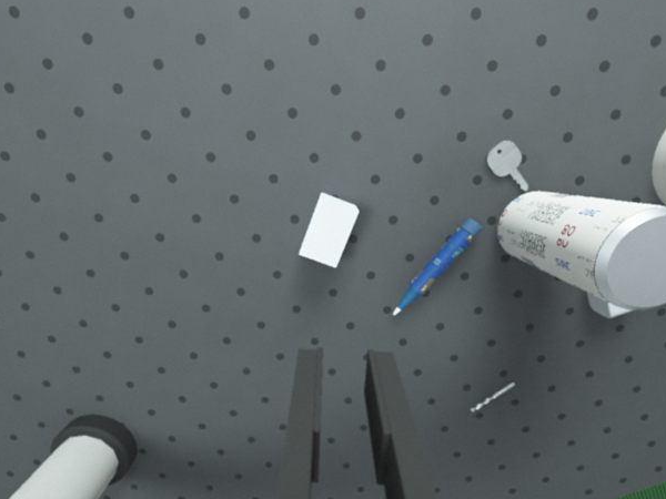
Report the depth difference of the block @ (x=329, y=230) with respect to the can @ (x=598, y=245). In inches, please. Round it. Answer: Depth-wise, the block @ (x=329, y=230) exceeds the can @ (x=598, y=245) by 3 in.
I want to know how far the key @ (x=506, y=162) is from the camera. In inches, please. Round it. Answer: The key @ (x=506, y=162) has a depth from the camera of 11 in.
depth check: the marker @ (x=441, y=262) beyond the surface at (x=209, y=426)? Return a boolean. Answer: false
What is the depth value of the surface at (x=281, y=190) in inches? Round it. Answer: The surface at (x=281, y=190) is at a depth of 12 in.
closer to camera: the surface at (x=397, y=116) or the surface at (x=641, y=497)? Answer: Looking at the surface at (x=397, y=116) and the surface at (x=641, y=497), what sits nearer the lens is the surface at (x=397, y=116).
